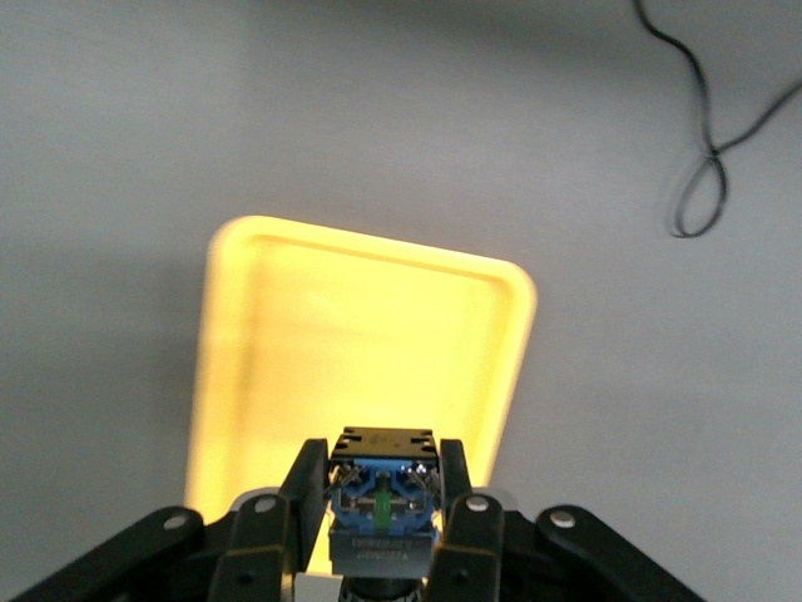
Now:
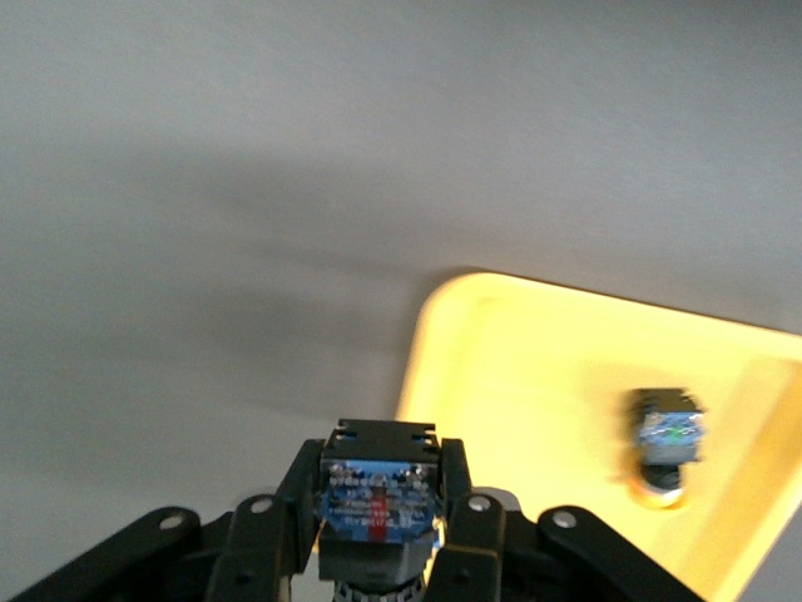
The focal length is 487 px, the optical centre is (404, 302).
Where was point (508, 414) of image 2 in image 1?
[294, 338]
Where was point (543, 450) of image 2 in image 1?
[326, 368]
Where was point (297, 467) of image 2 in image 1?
on the gripper
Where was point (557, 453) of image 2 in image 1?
[337, 369]
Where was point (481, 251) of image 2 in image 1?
[257, 208]
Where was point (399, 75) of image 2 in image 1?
[183, 82]
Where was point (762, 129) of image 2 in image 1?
[432, 118]
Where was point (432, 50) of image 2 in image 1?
[205, 65]
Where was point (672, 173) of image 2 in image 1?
[381, 148]
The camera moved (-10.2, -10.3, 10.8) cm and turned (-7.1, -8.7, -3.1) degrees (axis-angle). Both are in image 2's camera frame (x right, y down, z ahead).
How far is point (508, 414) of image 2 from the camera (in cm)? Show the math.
In image 1: (294, 338)
Lens distortion: small
With the camera's turn undone = (294, 338) rotated by (7.1, 8.7, 3.1) degrees = (370, 273)
Disparity in y = 273 − 414 = -141 px
Pixels from centre = 273 − 302 = -29 px
Depth = (focal length × move down − pixels from centre × move ahead) ÷ disparity = (487 × (-10.3) − (-29) × 10.8) ÷ (-141) = (-5016.1 − (-313.2)) ÷ (-141) = -4702.9 ÷ (-141) = 33.4 cm
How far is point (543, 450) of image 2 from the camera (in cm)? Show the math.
In image 1: (326, 368)
Lens distortion: small
With the camera's turn undone = (326, 368) rotated by (7.1, 8.7, 3.1) degrees = (399, 304)
Disparity in y = 304 − 450 = -146 px
Pixels from centre = 304 − 302 = 2 px
Depth = (focal length × move down − pixels from centre × move ahead) ÷ disparity = (487 × (-10.3) − 2 × 10.8) ÷ (-146) = (-5016.1 − 21.6) ÷ (-146) = -5037.7 ÷ (-146) = 34.5 cm
